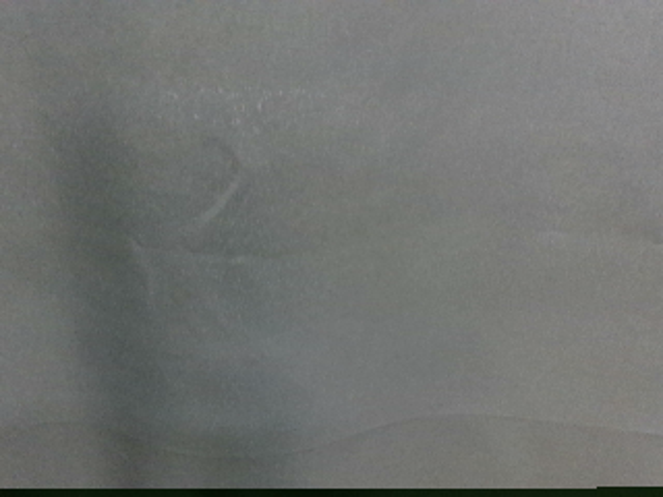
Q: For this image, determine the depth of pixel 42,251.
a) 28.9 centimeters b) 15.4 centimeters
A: a)
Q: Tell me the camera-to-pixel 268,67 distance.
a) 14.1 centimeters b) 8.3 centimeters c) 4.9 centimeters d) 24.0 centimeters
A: d)
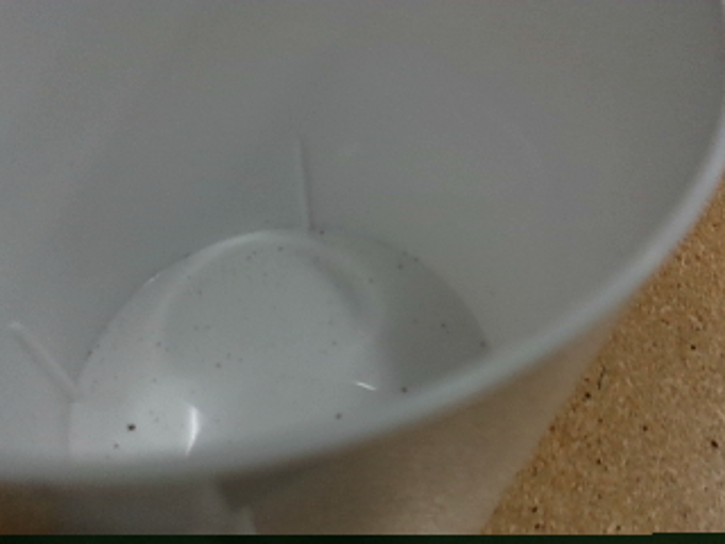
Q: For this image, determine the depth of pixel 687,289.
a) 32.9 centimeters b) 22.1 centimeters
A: b)
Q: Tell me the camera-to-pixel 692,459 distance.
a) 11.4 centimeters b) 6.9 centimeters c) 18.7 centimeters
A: c)
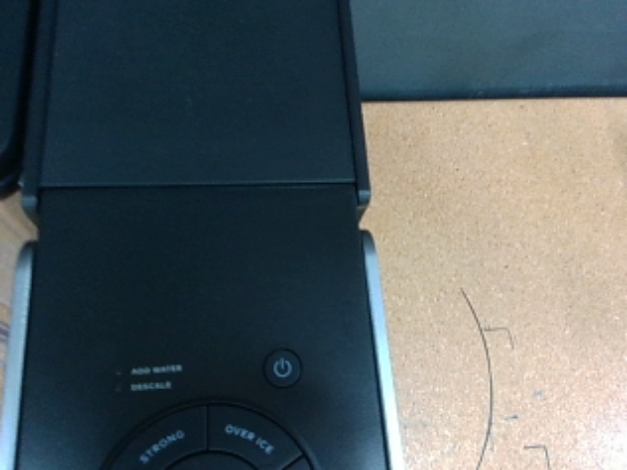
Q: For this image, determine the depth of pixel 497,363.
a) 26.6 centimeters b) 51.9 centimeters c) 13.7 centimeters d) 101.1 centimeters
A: b)
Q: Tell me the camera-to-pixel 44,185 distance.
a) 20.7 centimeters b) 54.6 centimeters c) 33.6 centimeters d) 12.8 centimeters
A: a)
